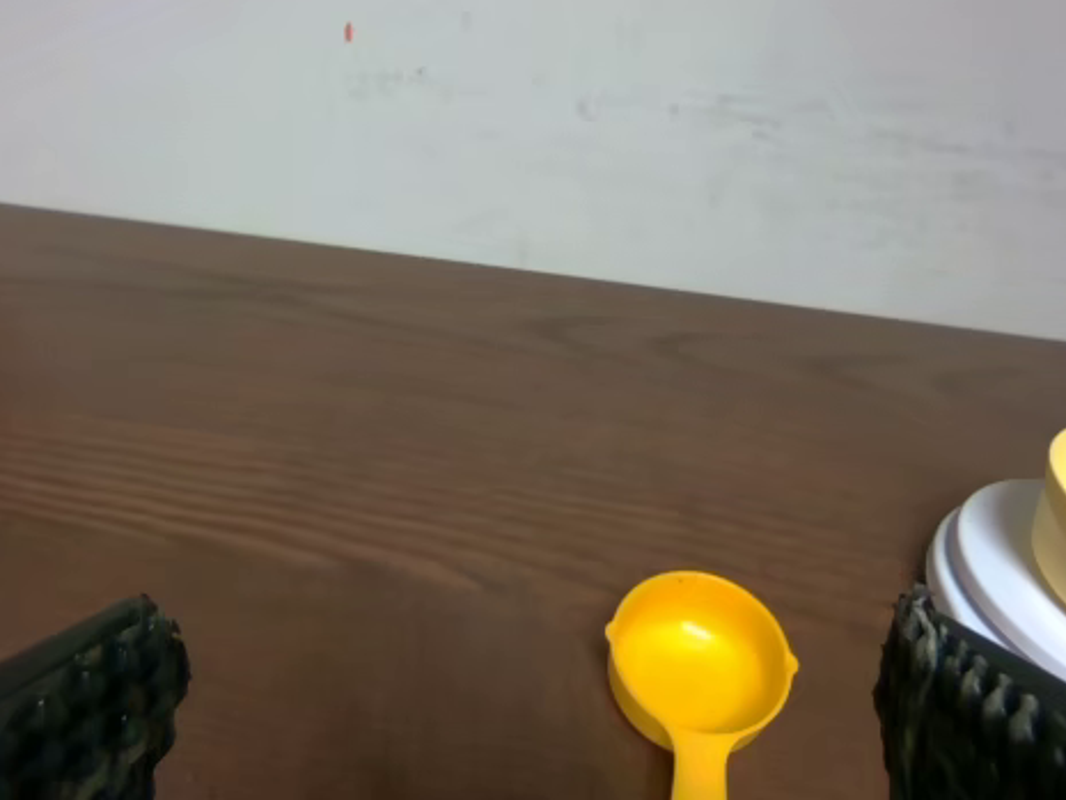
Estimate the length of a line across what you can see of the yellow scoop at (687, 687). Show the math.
True size ≈ 6.5 cm
Edges: (631, 721), (781, 632)
Apparent size = √((781 − 631)² + (721 − 632)²) = 174 px
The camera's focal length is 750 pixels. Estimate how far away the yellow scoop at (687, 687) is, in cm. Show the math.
Distance from the camera = focal length × true size ÷ apparent size = 750 × 6.5 ÷ 174 = 28.0 cm
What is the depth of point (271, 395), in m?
0.428
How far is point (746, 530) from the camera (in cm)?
36.7
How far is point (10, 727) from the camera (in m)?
0.068
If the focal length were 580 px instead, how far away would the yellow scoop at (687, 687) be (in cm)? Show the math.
Distance from the camera = focal length × true size ÷ apparent size = 580 × 6.5 ÷ 174 = 21.7 cm
